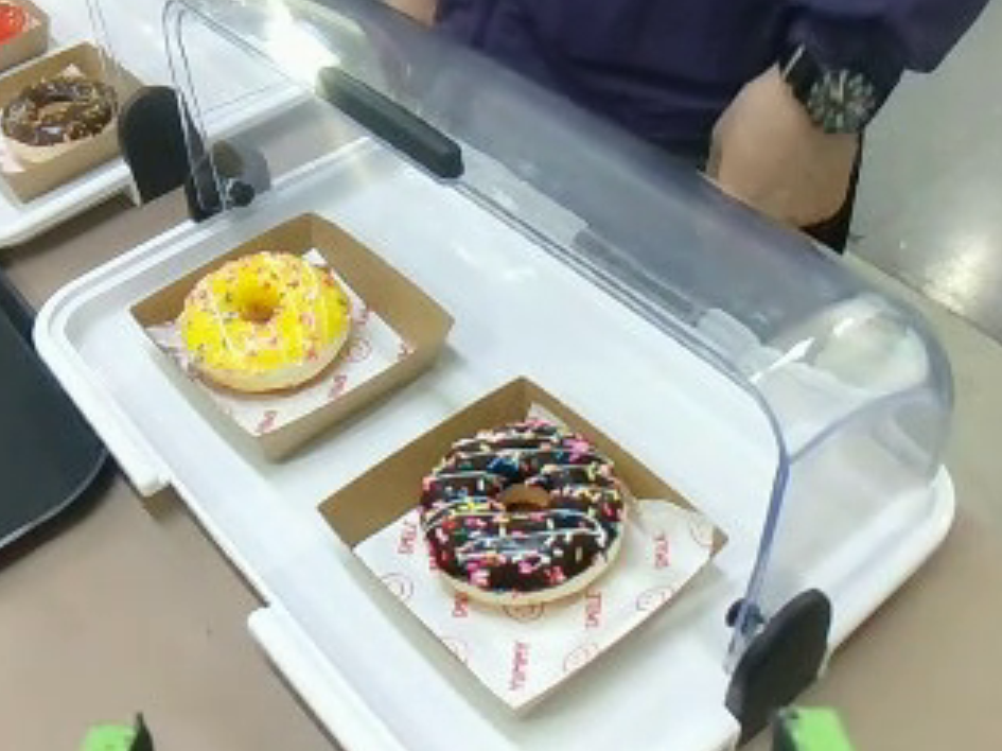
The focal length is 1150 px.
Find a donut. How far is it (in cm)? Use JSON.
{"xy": [526, 504], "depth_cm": 51.0}
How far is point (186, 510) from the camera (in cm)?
57.8
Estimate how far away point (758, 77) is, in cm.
68.8
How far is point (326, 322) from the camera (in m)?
0.619
